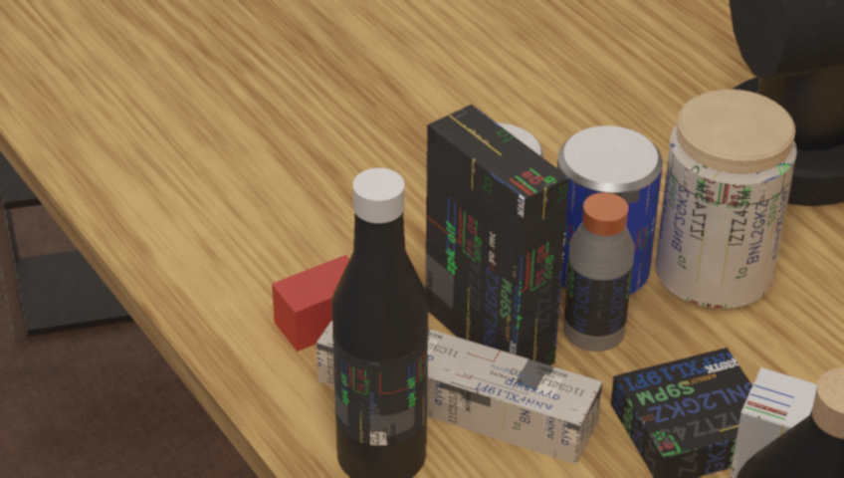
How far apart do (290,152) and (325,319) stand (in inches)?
8.64

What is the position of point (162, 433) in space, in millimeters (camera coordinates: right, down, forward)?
(-341, 256, 2380)

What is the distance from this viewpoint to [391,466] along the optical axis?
1175mm

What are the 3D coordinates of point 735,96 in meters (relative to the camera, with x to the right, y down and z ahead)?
(0.221, -0.101, 1.278)

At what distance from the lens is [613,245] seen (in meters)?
1.227

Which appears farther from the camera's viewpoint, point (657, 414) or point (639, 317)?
point (639, 317)

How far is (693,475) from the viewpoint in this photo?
1191 mm

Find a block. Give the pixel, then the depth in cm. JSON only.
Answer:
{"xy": [307, 302], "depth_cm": 126.4}

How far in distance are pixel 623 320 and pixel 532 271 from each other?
11.3cm

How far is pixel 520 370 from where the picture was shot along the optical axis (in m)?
1.213

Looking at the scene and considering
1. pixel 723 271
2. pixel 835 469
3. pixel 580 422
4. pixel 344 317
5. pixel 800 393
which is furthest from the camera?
pixel 723 271

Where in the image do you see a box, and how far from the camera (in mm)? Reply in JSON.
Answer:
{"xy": [501, 395], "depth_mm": 1196}

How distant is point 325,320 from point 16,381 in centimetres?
127.4

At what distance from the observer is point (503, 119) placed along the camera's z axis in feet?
4.887

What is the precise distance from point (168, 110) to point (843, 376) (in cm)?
79.7

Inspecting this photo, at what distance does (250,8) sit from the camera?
161.0 cm

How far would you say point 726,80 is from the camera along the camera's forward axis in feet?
5.029

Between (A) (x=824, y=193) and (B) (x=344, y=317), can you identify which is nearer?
(B) (x=344, y=317)

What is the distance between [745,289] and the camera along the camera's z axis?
1.302 m
